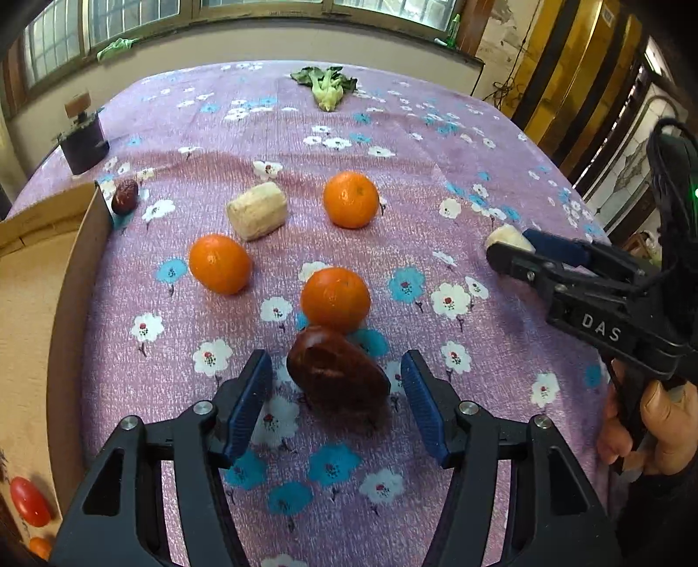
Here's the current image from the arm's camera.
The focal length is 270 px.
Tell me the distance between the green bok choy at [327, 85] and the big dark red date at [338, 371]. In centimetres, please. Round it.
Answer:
About 35 centimetres.
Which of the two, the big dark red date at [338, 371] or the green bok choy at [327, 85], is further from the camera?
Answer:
I think the green bok choy.
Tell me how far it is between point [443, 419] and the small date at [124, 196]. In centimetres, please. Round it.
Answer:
That's roughly 24 centimetres.
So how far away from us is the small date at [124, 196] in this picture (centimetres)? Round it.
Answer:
Estimated at 15 centimetres.
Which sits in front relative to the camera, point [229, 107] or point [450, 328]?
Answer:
That's point [450, 328].
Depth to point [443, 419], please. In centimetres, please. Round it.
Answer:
Point [443, 419] sits about 7 centimetres away.
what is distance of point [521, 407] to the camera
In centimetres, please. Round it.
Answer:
Point [521, 407] sits about 12 centimetres away.
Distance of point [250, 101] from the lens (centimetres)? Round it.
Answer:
About 28 centimetres from the camera.
